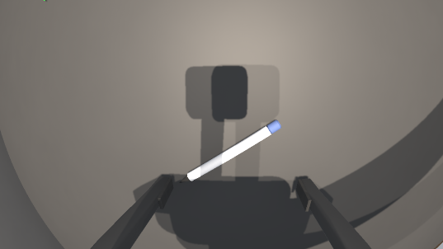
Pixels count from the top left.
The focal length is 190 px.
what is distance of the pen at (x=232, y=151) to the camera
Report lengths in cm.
13.4

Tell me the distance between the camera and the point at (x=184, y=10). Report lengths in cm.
11.7

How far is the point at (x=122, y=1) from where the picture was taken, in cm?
11.6

